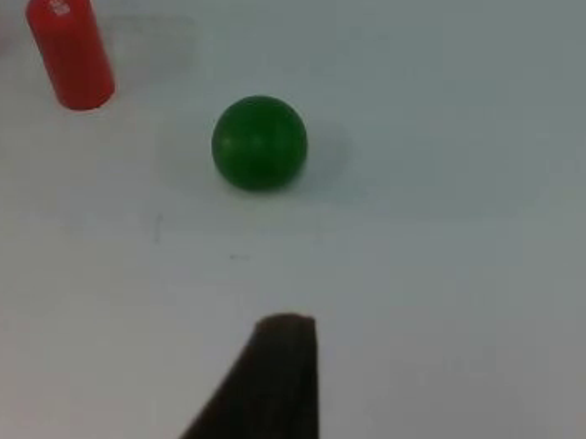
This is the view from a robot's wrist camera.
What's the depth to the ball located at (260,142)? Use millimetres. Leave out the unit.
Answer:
450
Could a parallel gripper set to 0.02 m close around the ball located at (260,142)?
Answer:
no
